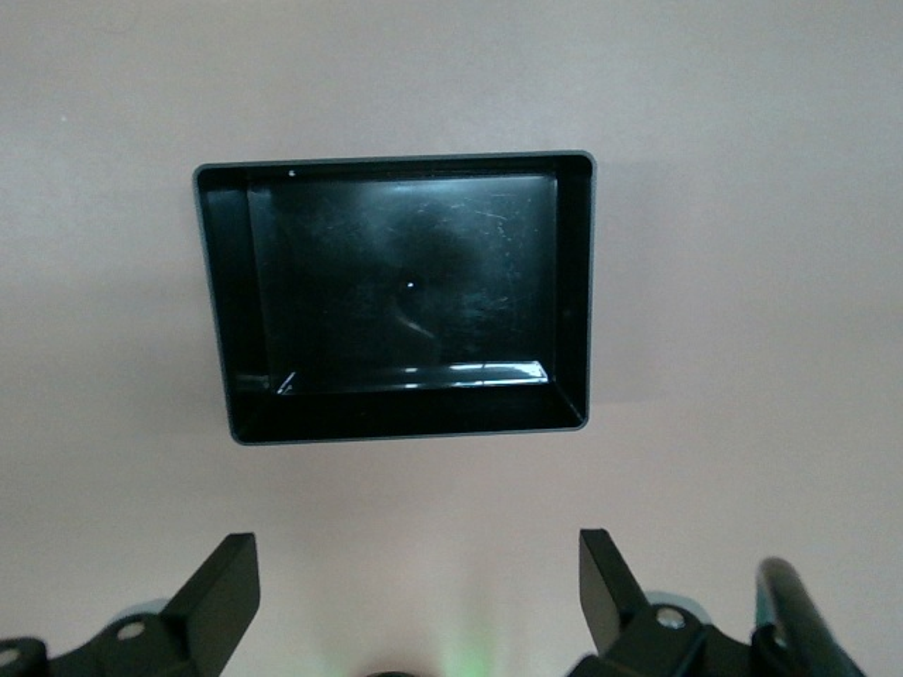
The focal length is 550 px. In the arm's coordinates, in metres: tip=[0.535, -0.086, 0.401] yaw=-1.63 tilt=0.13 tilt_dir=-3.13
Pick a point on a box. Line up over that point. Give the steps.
Box: at (411, 411)
Where the gripper would land: (436, 300)
Error right in the picture ≈ -0.026 m
Error up in the picture ≈ -0.101 m
Picture right, in the arm's axes = (cos(yaw), sin(yaw)) = (cos(-1.63), sin(-1.63)) = (-0.059, -0.998)
Picture up, in the arm's axes = (-sin(yaw), cos(yaw)) = (0.998, -0.059)
Move = error right × picture right + error up × picture up = -0.026 × (-0.059, -0.998) + (-0.101) × (0.998, -0.059) = (-0.099, 0.032) m
Goal = tip + move = (0.535, -0.086) + (-0.099, 0.032) = (0.436, -0.054) m
Distance to move = √((-0.099)² + 0.032²) = 0.104 m
Lined up to begin with (within 0.02 m)? 0.104 ≥ 0.02, so no
